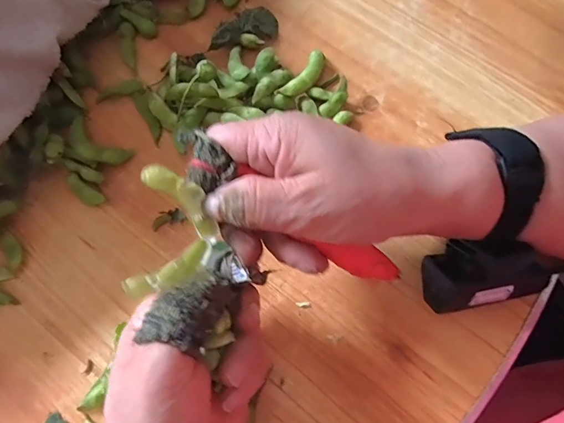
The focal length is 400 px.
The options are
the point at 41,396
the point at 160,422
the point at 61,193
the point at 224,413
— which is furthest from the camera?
the point at 61,193

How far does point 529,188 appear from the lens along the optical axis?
206 millimetres

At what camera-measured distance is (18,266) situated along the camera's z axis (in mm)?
270

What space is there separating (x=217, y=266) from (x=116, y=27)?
0.746ft

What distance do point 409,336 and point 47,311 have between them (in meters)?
0.239

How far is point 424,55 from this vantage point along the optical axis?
321 millimetres

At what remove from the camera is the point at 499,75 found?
0.316 metres

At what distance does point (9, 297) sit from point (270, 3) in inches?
11.64

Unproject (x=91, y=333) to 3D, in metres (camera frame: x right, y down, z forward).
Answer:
(-0.124, 0.079, 0.259)

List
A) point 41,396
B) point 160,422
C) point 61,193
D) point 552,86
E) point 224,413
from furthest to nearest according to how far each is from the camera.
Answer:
point 552,86
point 61,193
point 41,396
point 224,413
point 160,422

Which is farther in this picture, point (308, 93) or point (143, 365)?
point (308, 93)

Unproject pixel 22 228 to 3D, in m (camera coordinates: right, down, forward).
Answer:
(-0.181, 0.012, 0.278)

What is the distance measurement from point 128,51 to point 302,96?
0.143 metres

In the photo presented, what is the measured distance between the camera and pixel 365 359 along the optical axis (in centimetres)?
25.7

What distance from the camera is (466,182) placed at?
0.194 meters

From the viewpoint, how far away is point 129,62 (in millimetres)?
315

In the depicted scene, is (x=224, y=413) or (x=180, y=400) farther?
(x=224, y=413)

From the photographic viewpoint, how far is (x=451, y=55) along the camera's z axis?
12.65 inches

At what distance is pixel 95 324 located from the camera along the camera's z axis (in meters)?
0.261

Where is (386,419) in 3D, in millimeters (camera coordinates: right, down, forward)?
(65, 129, 247)

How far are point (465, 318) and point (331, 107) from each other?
0.175 metres

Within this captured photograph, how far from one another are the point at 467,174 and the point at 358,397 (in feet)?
0.498

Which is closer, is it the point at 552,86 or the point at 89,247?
the point at 89,247
